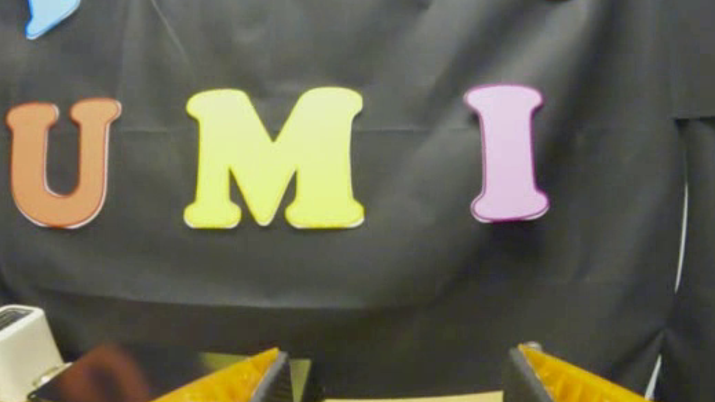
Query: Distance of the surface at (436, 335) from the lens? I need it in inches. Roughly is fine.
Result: The camera is 33 in from the surface at (436, 335).
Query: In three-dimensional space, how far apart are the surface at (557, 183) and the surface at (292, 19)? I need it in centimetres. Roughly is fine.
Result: They're about 66 cm apart.
